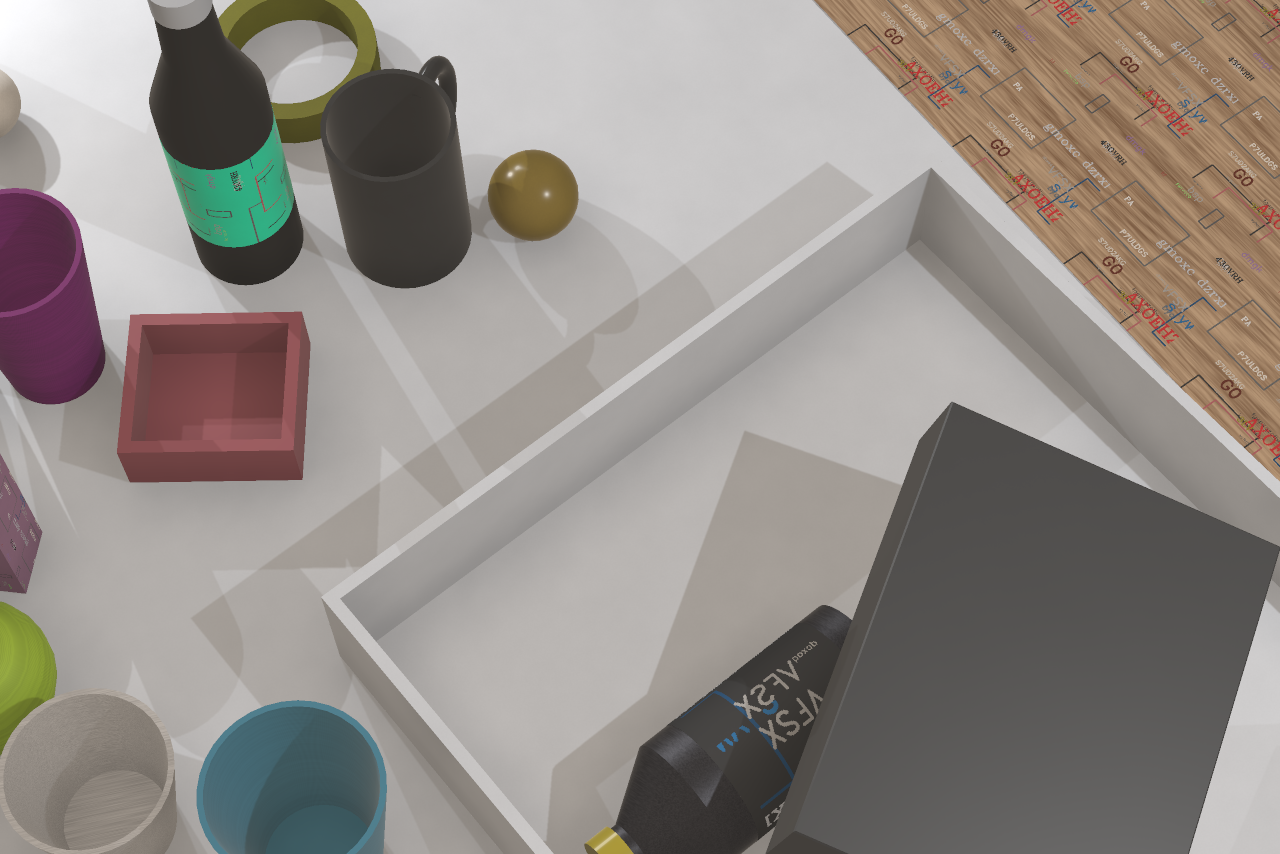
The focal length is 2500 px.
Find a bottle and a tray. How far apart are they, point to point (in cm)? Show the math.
Bottle: pixel (222, 147), depth ≈ 126.2 cm
Tray: pixel (215, 397), depth ≈ 134.4 cm
Gap in the image plane ≈ 12.6 cm
Depth gap = 134.4 − 126.2 = 8.2 cm
Straight-line distance = √(gap in the image plane² + depth gap²) = √(12.6² + 8.2²) = 15.0 cm
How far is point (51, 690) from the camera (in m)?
1.231
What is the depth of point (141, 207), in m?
1.405
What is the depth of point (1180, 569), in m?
1.179
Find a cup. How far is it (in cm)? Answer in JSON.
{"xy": [58, 326], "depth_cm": 127.2}
